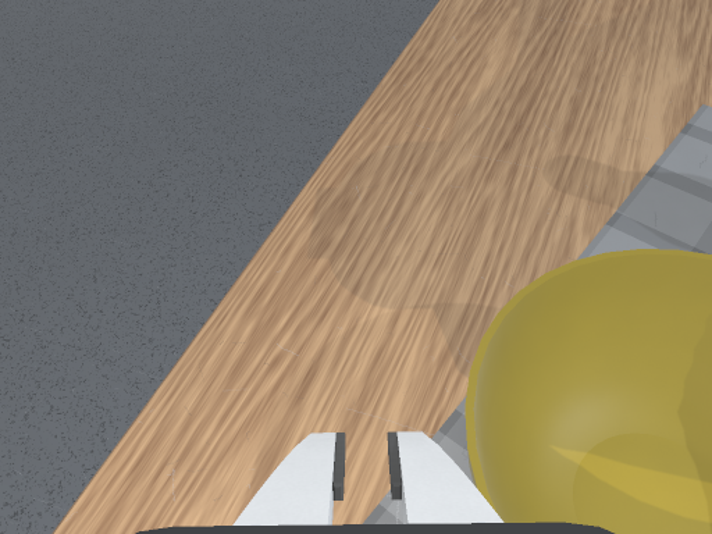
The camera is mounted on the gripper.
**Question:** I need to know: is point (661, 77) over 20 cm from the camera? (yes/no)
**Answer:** Yes.

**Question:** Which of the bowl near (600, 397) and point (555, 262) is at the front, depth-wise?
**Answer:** bowl near (600, 397)

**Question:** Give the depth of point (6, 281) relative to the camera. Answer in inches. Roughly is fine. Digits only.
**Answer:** 61

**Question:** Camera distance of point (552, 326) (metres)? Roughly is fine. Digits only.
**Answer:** 0.27

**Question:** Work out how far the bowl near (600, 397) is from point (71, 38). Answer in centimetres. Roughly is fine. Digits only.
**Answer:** 256

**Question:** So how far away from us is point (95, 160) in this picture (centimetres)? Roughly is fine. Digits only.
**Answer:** 186

